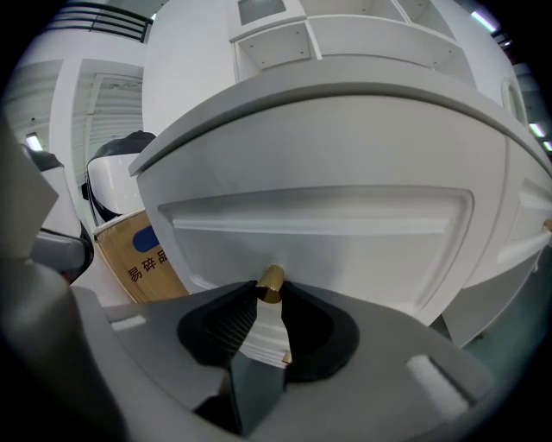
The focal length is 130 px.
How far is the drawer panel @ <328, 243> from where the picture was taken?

The camera is 7.2 cm from the drawer panel @ <328, 243>.

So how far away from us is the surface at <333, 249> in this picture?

Roughly 7.3 cm from the viewpoint.

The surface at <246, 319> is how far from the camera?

That's 7.9 cm.

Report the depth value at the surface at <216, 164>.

Approximately 7.1 cm.

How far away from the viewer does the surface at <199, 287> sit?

About 16.1 cm from the camera.

